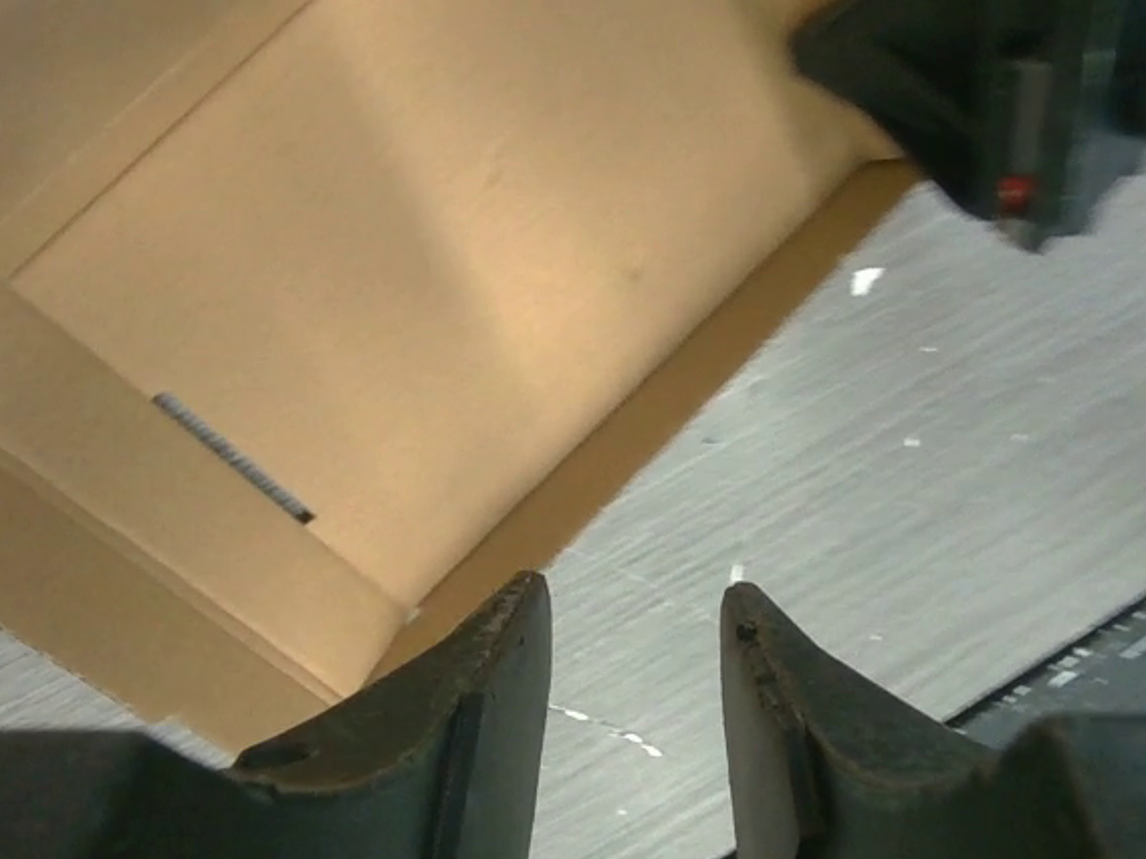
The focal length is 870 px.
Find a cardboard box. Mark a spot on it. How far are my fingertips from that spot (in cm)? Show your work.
Where the fingertips would meet: at (630, 594), depth ≈ 14.9 cm
Cardboard box: at (471, 232), depth ≈ 23.3 cm
Forward = object depth − fingertip depth = 23.3 − 14.9 = 8.4 cm
Right of the fingertips ≈ -4.4 cm
Down from the fingertips ≈ -8.7 cm
Straight-line distance = √(forward² + right² + down²) = √(8.4² + (-4.4)² + (-8.7)²) = 12.9 cm
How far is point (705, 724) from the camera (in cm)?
31.9
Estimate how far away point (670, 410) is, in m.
0.257
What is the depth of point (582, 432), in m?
0.264
